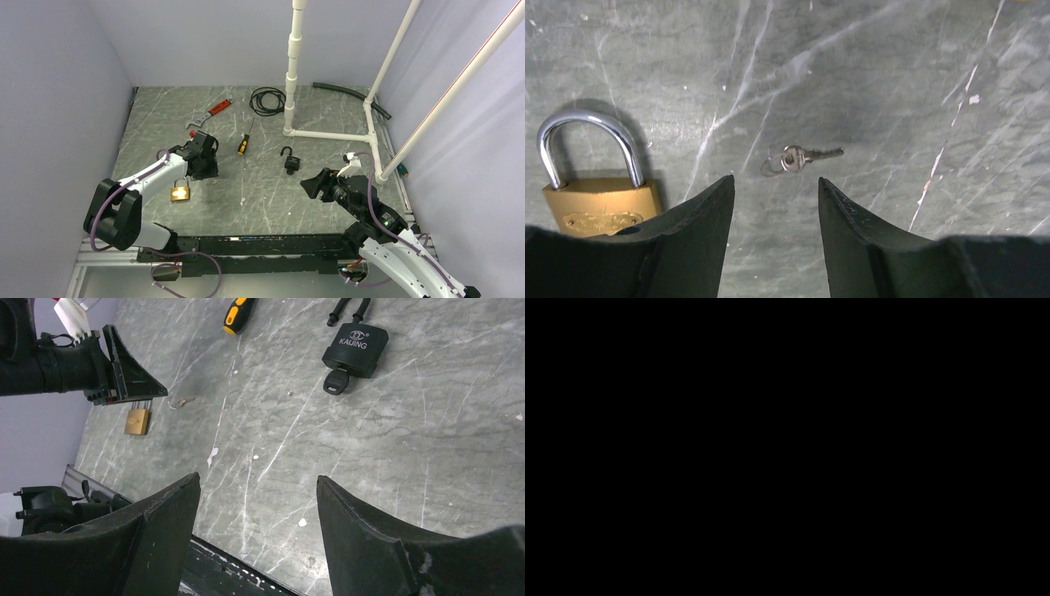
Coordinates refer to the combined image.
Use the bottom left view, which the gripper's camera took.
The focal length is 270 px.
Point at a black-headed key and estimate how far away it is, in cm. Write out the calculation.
Location: (336, 381)
Edges: (330, 393), (341, 370)
Span in pixels = √((341 − 330)² + (393 − 370)²) = 25 px
True span ≈ 2.7 cm
Depth = focal length × true span ÷ span in pixels = 270 × 2.7 ÷ 25 = 29.2 cm
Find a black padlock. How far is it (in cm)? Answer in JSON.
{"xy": [355, 345], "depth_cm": 27.8}
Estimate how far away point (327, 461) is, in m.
0.302
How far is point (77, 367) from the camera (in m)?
0.342
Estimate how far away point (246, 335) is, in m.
0.415
